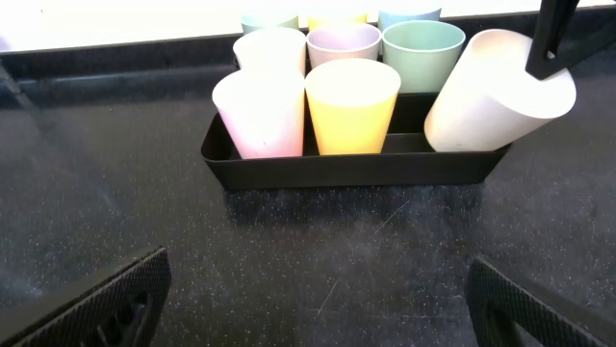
1. Pushing it toward the image centre, which direction does the white plastic cup seen at (x=495, y=104) go: left or right?
left
2. Would pushing the white plastic cup seen at (x=495, y=104) to the left, as seen from the camera, move it toward the yellow plastic cup seen at (x=351, y=85)?
yes
3. Which thirds line could the black rectangular tray seen at (x=409, y=164) reach without crossing the centre of the frame: right or left?
right
4. Assuming the white plastic cup seen at (x=495, y=104) and the mint-green cup seen at (x=422, y=42) were identical in real size, which would cover more pixels, the mint-green cup seen at (x=422, y=42) or the white plastic cup seen at (x=495, y=104)?
the white plastic cup
5. To bring the mint-green cup seen at (x=422, y=42) into the middle of the view after focusing on the pale pink cup seen at (x=257, y=96), should I tell the operator to pan right or left?
right
